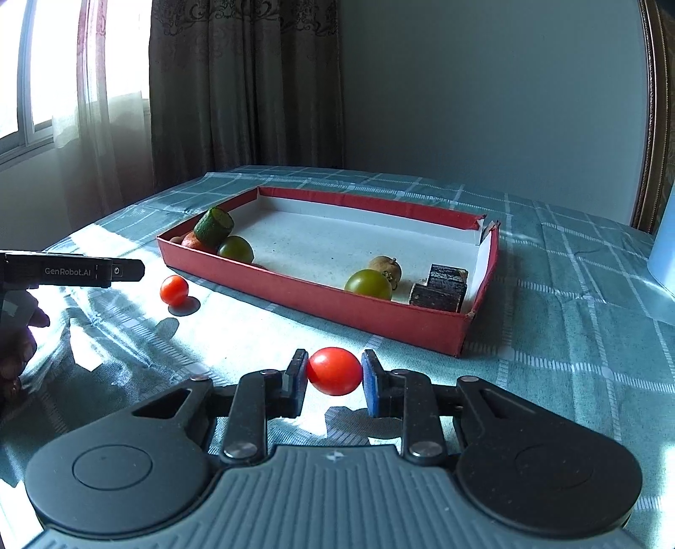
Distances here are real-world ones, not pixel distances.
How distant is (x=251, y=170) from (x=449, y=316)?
0.690 metres

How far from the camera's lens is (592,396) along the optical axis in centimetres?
14.7

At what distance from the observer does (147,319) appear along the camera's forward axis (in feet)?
0.779

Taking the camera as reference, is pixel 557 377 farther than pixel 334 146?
No

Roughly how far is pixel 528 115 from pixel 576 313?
94.5 centimetres

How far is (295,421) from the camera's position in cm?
15.8

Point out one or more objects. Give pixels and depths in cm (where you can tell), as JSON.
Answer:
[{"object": "red tomato", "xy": [334, 370], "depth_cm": 11.6}, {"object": "green cucumber chunk", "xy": [214, 227], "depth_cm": 28.3}, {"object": "brown fruit", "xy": [386, 267]}, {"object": "green fruit", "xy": [236, 249], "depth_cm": 28.7}, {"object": "red box tray", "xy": [321, 298], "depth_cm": 22.7}]

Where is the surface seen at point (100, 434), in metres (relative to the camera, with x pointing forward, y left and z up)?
(0.051, 0.052, -0.034)

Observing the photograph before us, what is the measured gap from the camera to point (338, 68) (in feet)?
3.880

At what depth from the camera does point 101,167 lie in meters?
0.704

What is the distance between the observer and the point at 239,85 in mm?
873

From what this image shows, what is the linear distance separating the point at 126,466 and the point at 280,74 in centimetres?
123.6

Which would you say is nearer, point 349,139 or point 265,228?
point 265,228

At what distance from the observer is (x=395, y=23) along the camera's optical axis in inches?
37.20

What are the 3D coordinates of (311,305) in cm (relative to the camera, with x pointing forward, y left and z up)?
(23.6, 1.7, -1.8)

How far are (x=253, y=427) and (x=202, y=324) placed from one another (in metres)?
0.192

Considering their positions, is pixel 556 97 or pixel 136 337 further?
pixel 556 97

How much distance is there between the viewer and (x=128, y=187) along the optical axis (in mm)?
819
